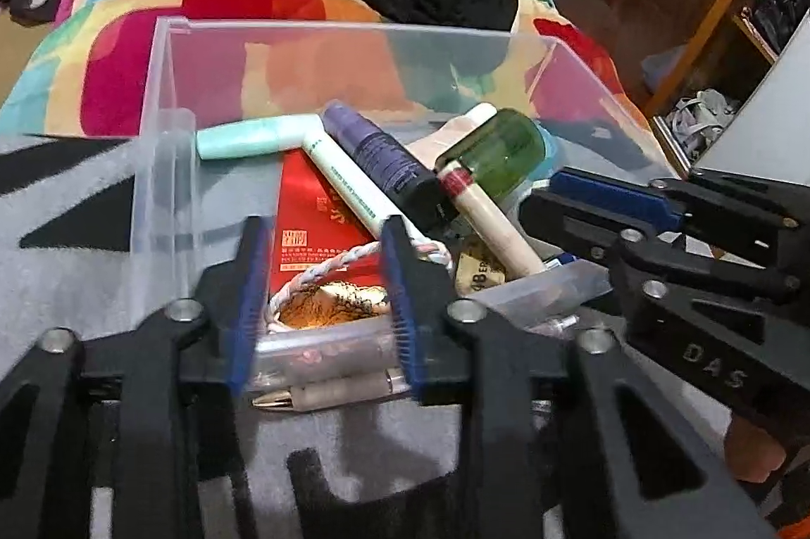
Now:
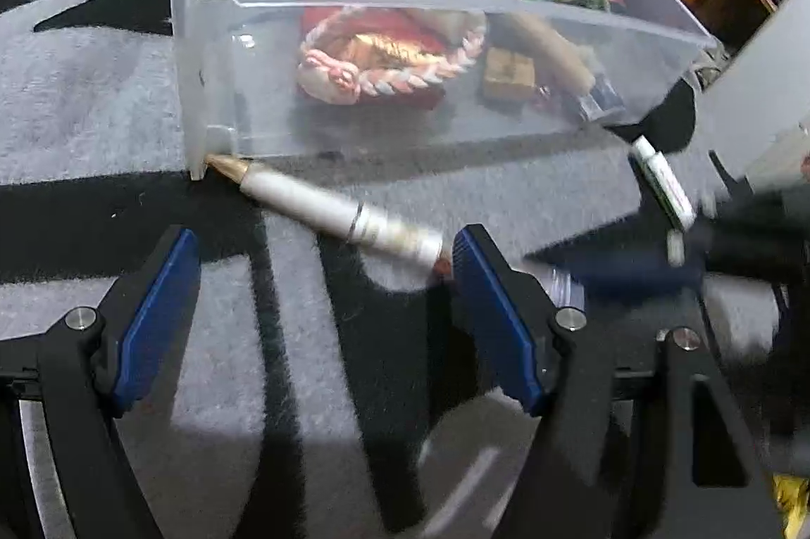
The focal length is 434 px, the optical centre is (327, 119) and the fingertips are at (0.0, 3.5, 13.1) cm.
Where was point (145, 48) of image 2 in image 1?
[125, 270]
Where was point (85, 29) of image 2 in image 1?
[68, 251]
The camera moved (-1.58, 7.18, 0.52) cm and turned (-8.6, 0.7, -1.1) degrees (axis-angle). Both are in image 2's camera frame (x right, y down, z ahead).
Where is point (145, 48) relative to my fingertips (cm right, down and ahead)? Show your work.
Same point in image 1: (125, 270)
Lens distortion: too large to triangulate
Depth by eye ≈ 17.5 cm
Right of the camera ≈ -7.9 cm
Down from the camera ≈ -3.1 cm
From the fingertips = (right, down, depth) − fingertips = (-7.9, -3.1, 17.5) − (0.0, 3.5, 13.1) = (-7.9, -6.6, 4.4) cm
Would the fingertips close on that exact spot? no
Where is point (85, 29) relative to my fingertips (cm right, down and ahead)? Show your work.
Same point in image 1: (68, 251)
Lens distortion: too large to triangulate
Depth by eye ≈ 16.5 cm
Right of the camera ≈ -10.5 cm
Down from the camera ≈ -4.0 cm
From the fingertips = (right, down, depth) − fingertips = (-10.5, -4.0, 16.5) − (0.0, 3.5, 13.1) = (-10.5, -7.5, 3.4) cm
Would the fingertips close on that exact spot? no
